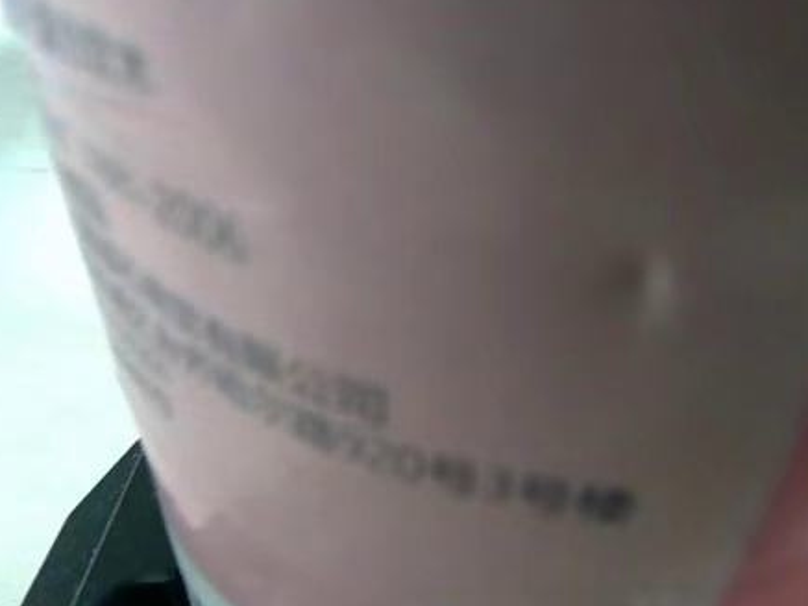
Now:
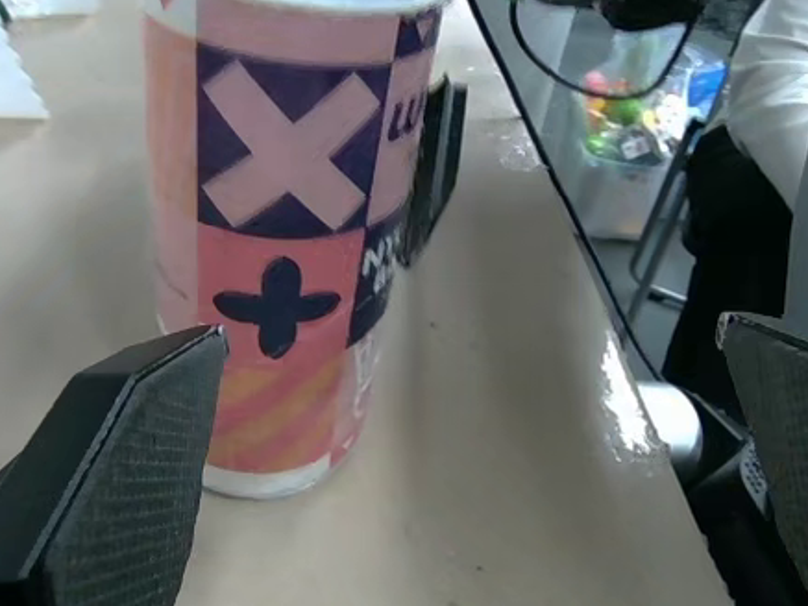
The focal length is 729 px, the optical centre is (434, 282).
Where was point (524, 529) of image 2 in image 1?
out of view
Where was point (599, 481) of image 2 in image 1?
out of view
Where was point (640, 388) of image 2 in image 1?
out of view
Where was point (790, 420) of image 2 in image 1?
on the gripper
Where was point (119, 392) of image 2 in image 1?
on the gripper
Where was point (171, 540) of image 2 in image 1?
on the gripper
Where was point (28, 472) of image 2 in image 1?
on the gripper
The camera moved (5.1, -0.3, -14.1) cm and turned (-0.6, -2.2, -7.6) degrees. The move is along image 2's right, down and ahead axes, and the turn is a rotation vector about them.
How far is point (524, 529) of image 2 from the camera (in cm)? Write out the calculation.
Same point in image 1: out of view, so can't triangulate
Depth by eye ≈ 22.1 cm
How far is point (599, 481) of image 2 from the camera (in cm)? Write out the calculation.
Same point in image 1: out of view, so can't triangulate
Depth by eye ≈ 24.2 cm
